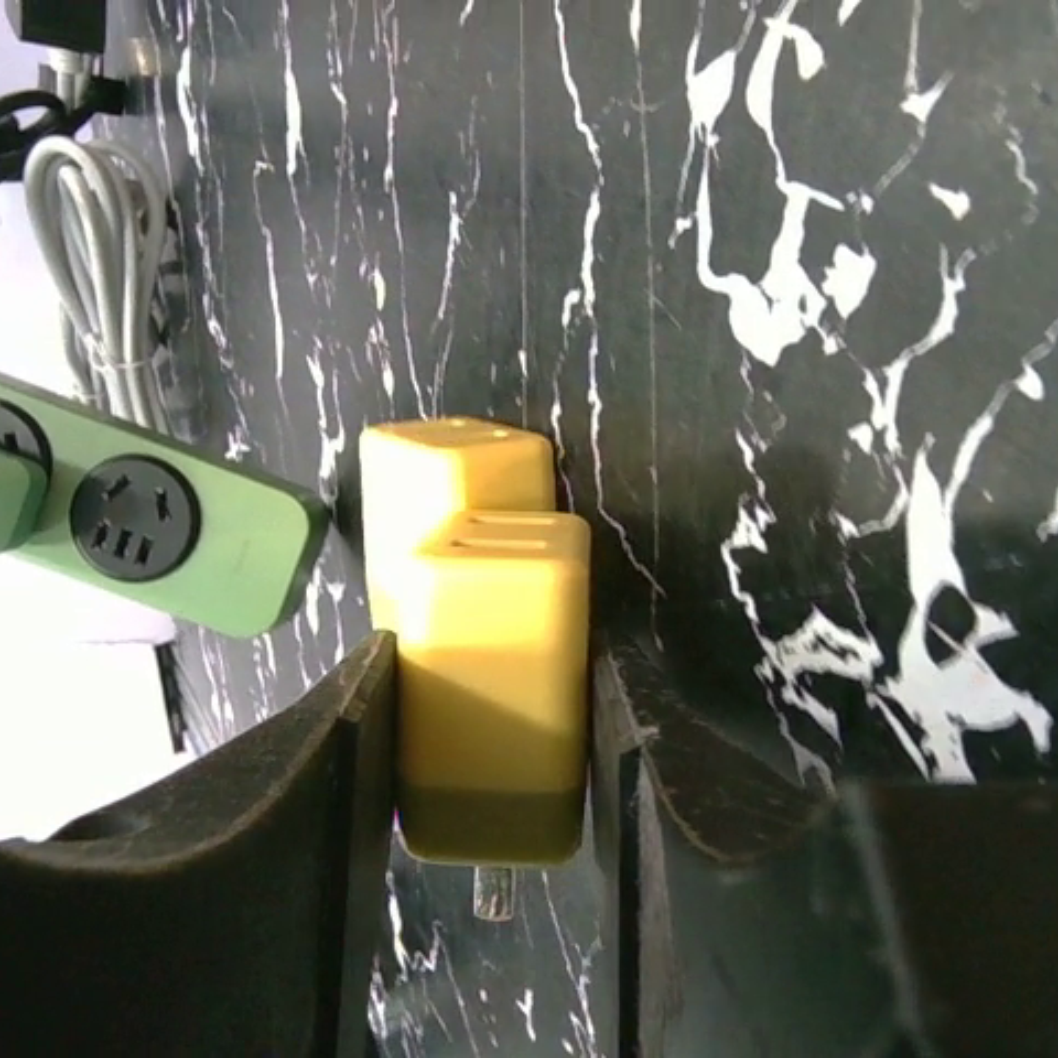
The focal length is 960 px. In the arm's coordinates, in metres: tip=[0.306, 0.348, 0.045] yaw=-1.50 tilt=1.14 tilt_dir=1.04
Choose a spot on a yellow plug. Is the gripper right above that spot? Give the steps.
Yellow plug: pixel (494, 684)
Spot straight below the gripper: (640, 616)
Error right in the picture ≈ 0.015 m (as if seen from straight overhead; perspective puts the point's pixel left of the landing spot)
Error up in the picture ≈ 0.004 m
Picture right, in the arm's axes = (cos(yaw), sin(yaw)) = (cos(-1.50), sin(-1.50)) = (0.071, -0.997)
Picture up, in the arm's axes = (-sin(yaw), cos(yaw)) = (0.997, 0.071)
Move = error right × picture right + error up × picture up = 0.015 × (0.071, -0.997) + 0.004 × (0.997, 0.071) = (0.005, -0.015) m
New position = tip + move = (0.306, 0.348) + (0.005, -0.015) = (0.311, 0.333) m
Length of the move = √(0.005² + (-0.015)²) = 0.016 m
Lined up (within 0.02 m)? 0.016 < 0.02, so yes
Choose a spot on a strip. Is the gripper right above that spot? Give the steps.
Strip: pixel (87, 530)
Spot straight below the gripper: (640, 616)
Error right in the picture ≈ -0.164 m
Error up in the picture ≈ -0.018 m (as if seen from straight overhead; perspective puts the point's pixel above the landing spot)
Picture right, in the arm's axes = (cos(yaw), sin(yaw)) = (cos(-1.50), sin(-1.50)) = (0.071, -0.997)
Picture up, in the arm's axes = (-sin(yaw), cos(yaw)) = (0.997, 0.071)
Move = error right × picture right + error up × picture up = -0.164 × (0.071, -0.997) + (-0.018) × (0.997, 0.071) = (-0.030, 0.162) m
New position = tip + move = (0.306, 0.348) + (-0.030, 0.162) = (0.276, 0.510) m
Length of the move = √((-0.030)² + 0.162²) = 0.165 m
Lined up (within 0.02 m)? 0.165 ≥ 0.02, so no
